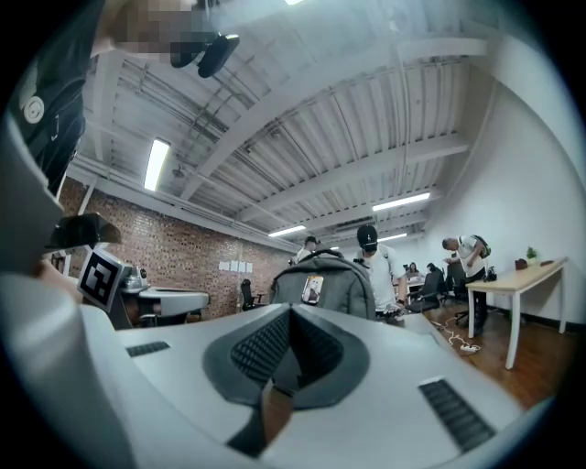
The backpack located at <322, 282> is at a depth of 35 cm.
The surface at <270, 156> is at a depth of 207 cm.
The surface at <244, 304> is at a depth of 323 cm.
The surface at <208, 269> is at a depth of 316 cm.
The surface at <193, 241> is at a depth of 299 cm.
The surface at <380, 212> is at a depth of 378 cm.
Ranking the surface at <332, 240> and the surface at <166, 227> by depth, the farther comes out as the surface at <332, 240>.
